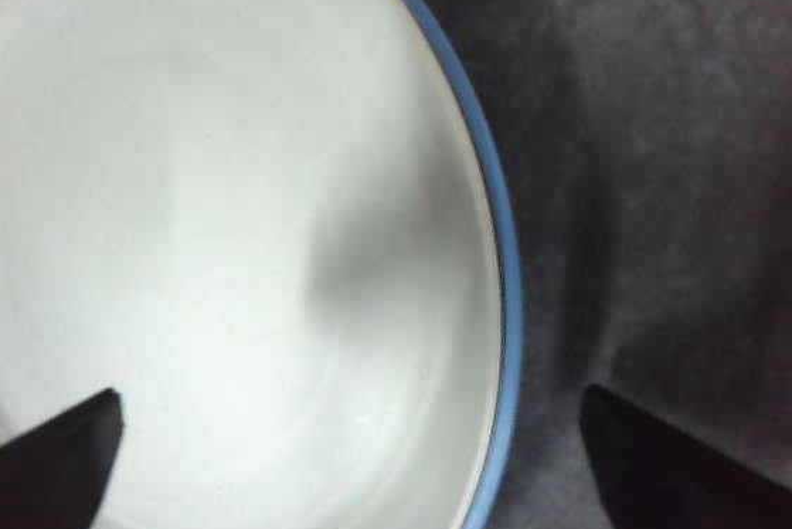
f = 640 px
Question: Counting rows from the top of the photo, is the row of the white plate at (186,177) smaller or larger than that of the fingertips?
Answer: smaller

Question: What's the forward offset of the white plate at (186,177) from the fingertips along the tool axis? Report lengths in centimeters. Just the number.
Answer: 6.6

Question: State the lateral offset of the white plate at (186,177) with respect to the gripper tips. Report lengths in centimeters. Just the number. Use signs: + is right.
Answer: -4.6

